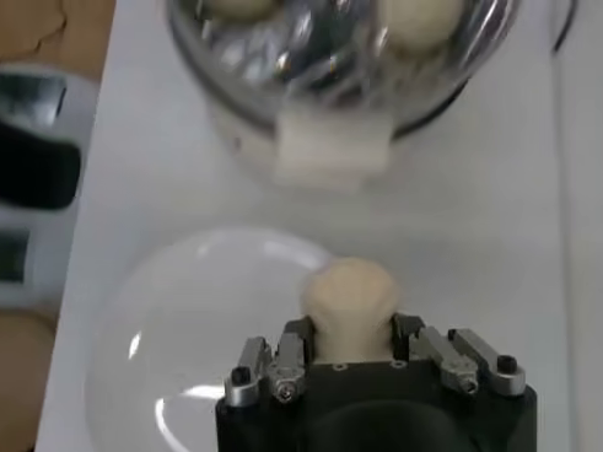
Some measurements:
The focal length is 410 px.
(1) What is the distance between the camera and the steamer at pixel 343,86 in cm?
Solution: 36.0
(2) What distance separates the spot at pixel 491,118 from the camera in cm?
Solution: 54.4
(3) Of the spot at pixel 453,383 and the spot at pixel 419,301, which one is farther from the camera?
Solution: spot at pixel 419,301
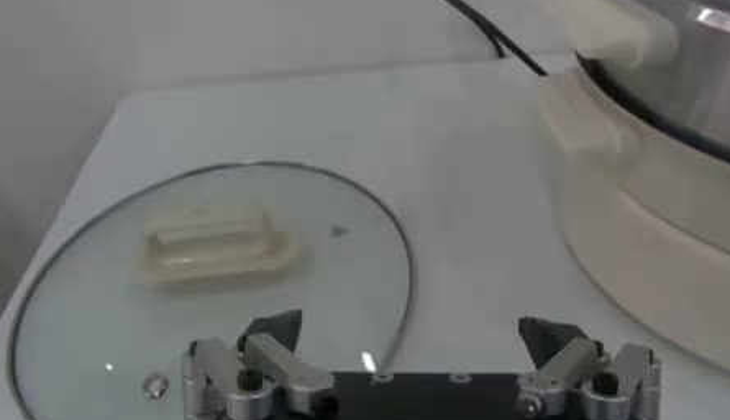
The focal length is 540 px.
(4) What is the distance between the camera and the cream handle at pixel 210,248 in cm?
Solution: 38.3
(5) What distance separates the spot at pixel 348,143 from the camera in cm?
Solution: 54.5
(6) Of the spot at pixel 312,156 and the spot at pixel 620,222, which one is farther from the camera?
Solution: spot at pixel 312,156
